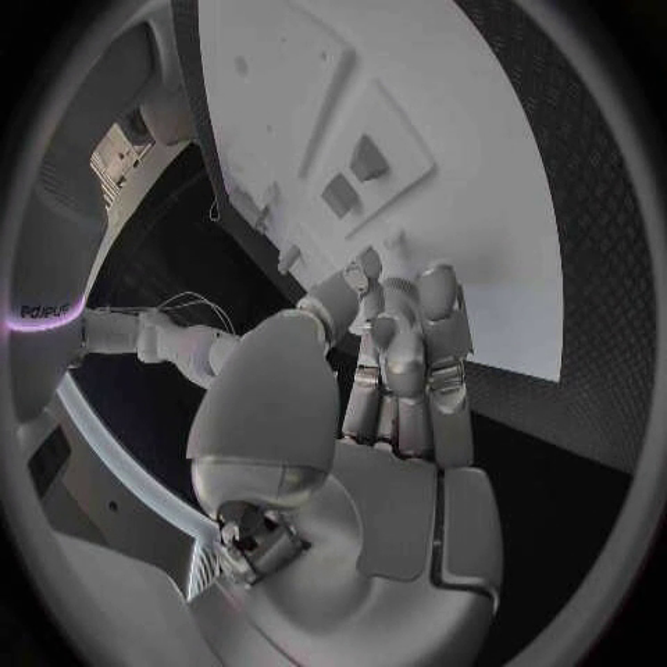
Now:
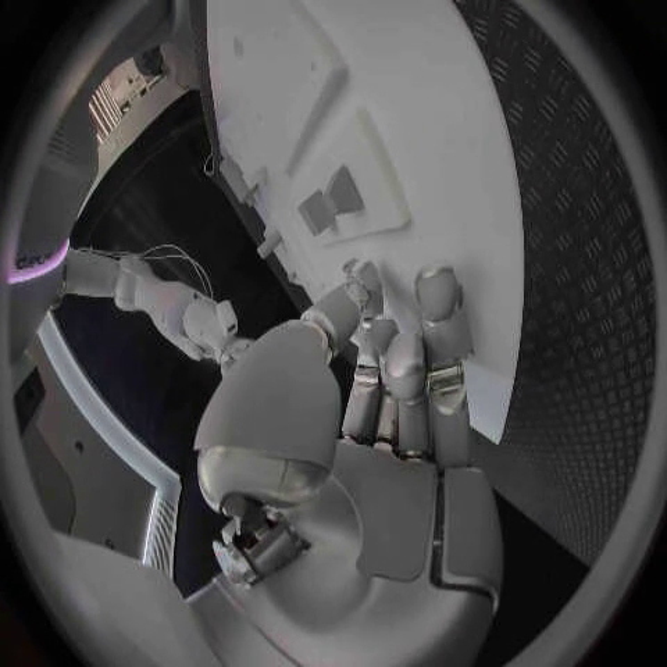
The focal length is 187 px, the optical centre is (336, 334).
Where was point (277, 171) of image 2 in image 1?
[289, 180]
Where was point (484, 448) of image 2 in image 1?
[542, 398]
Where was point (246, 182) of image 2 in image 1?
[257, 205]
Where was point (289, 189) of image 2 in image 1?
[304, 193]
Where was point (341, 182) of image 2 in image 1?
[363, 151]
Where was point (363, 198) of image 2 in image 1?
[387, 158]
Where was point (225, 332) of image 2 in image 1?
hidden
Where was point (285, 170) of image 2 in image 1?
[299, 171]
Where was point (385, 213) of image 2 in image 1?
[411, 164]
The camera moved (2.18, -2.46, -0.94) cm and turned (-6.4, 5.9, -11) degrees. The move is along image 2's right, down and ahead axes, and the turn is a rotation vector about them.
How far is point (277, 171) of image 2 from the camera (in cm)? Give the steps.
Same point in image 1: (289, 180)
Lens distortion: too large to triangulate
Depth: about 16.1 cm
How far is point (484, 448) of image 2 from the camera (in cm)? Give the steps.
Same point in image 1: (542, 398)
Lens distortion: too large to triangulate
Depth: about 15.5 cm
